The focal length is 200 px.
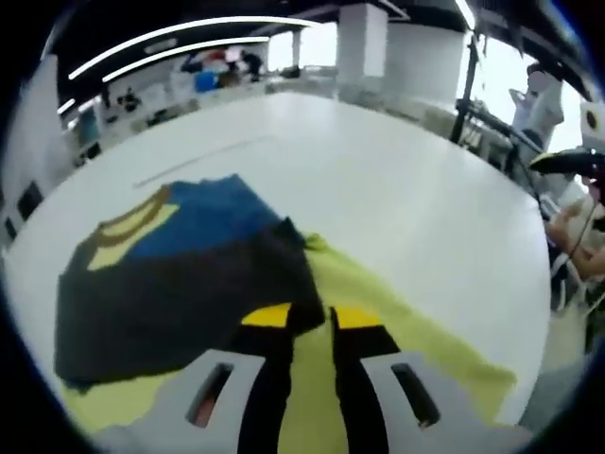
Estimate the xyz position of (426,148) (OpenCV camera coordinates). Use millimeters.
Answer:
(261, -165, 374)

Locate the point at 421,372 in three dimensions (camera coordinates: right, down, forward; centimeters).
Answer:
(3.9, 5.2, 4.8)

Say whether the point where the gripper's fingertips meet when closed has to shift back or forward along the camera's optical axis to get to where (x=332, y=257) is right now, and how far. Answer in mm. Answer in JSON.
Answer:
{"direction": "forward", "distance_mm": 37}

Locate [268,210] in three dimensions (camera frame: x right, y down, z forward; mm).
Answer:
(-41, -12, 198)

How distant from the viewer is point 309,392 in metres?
0.088

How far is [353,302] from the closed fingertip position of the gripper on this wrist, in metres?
0.036

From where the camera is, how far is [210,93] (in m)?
1.578

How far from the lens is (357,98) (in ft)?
9.146

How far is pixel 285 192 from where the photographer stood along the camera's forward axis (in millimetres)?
233

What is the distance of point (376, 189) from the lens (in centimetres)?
24.4

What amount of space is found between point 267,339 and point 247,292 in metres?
0.064

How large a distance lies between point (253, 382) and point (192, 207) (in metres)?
0.202

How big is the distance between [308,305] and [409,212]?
16.0cm

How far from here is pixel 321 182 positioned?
25.2 centimetres

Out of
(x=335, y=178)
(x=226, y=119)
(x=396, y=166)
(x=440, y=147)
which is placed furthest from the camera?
(x=226, y=119)

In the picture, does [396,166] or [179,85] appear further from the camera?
[179,85]

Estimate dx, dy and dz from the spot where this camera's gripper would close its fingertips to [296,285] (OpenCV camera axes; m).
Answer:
(-0.007, -0.006, 0.013)

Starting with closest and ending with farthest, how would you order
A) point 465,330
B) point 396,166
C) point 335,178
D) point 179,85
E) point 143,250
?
point 465,330 → point 143,250 → point 335,178 → point 396,166 → point 179,85

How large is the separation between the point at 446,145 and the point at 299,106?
0.483m

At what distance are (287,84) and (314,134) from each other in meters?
2.277

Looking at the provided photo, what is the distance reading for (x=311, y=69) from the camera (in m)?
2.052

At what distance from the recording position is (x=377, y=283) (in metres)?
0.145

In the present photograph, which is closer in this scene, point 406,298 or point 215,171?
point 406,298

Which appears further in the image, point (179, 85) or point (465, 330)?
point (179, 85)

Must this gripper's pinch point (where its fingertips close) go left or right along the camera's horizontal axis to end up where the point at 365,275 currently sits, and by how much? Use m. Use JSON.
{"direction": "right", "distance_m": 0.046}

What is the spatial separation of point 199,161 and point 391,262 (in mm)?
327

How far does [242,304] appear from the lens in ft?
0.412
